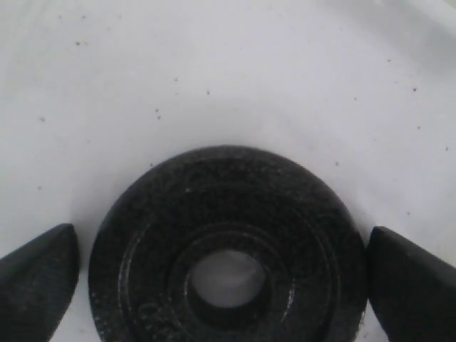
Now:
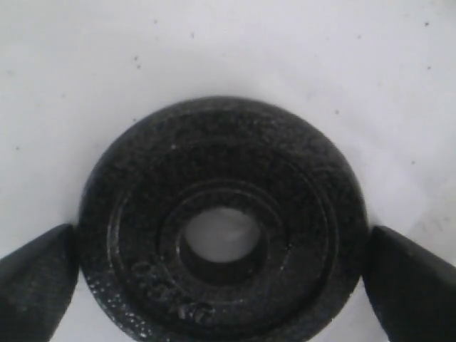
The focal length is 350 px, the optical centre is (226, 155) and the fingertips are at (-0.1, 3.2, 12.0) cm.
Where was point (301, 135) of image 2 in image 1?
[305, 183]
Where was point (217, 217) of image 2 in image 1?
[224, 260]
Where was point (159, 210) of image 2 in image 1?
[170, 251]
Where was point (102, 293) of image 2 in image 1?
[109, 334]
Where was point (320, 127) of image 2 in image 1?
[321, 177]
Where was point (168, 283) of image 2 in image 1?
[174, 326]
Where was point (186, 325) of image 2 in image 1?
out of view
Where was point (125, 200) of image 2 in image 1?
[138, 240]
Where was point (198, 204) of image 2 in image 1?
[207, 245]
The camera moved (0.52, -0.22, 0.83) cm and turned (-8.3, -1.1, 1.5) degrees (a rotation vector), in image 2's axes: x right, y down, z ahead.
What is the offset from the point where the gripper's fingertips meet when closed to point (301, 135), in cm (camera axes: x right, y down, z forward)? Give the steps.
Match in image 1: (305, 183)
Lens distortion: small
Corrected for the turn = (305, 183) rotated by (8.3, 1.1, -1.5) degrees = (312, 130)
Shift in x = 312 − 301 = 11 px
Pixels from centre = 312 − 226 = 86 px
Depth = (focal length × move right − pixels from centre × move ahead) ÷ shift = (350 × 0.52 − 86 × 0.83) ÷ 11 = (182 − 71.38) ÷ 11 = 110.62 ÷ 11 = 10.1 cm
Right of the camera = (x − centre x) × depth ÷ focal length = (301 − 226) × 10.1 ÷ 350 = 2.2 cm
Down from the camera = (y − centre y) × depth ÷ focal length = (135 − 155) × 10.1 ÷ 350 = -0.6 cm
From the fingertips = (right, down, depth) − fingertips = (2.2, -0.6, 10.1) − (-0.1, 3.2, 12.0) = (2.3, -3.8, -1.9) cm
Between the fingers? no
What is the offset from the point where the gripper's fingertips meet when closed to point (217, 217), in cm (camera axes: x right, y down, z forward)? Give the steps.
Match in image 1: (224, 260)
Lens distortion: small
Corrected for the turn = (224, 260) rotated by (8.3, 1.1, -1.5) degrees = (233, 207)
Shift in x = 233 − 217 = 16 px
Pixels from centre = 233 − 226 = 7 px
Depth = (focal length × move right − pixels from centre × move ahead) ÷ shift = (350 × 0.52 − 7 × 0.83) ÷ 16 = (182 − 5.81) ÷ 16 = 176.19 ÷ 16 = 11.0 cm
Right of the camera = (x − centre x) × depth ÷ focal length = (217 − 226) × 11.0 ÷ 350 = -0.3 cm
Down from the camera = (y − centre y) × depth ÷ focal length = (217 − 155) × 11.0 ÷ 350 = 1.9 cm
From the fingertips = (right, down, depth) − fingertips = (-0.3, 1.9, 11.0) − (-0.1, 3.2, 12.0) = (-0.2, -1.3, -1.0) cm
Between the fingers? maybe
